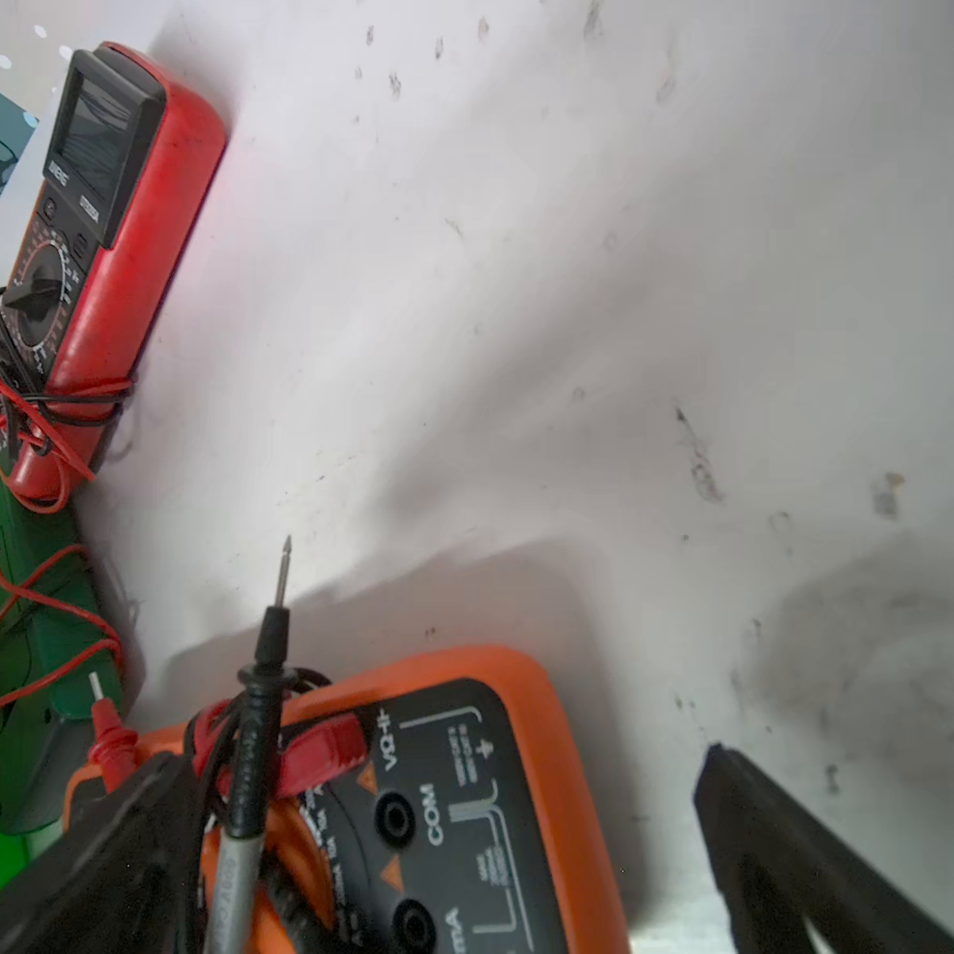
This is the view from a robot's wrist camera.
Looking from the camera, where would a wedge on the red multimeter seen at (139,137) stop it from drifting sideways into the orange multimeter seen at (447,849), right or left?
Right

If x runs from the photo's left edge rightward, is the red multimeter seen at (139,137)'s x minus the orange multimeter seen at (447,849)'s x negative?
Yes

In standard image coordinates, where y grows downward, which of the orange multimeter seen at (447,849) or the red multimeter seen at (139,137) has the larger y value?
The orange multimeter

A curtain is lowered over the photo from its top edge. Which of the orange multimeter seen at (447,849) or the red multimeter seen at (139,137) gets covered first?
The red multimeter

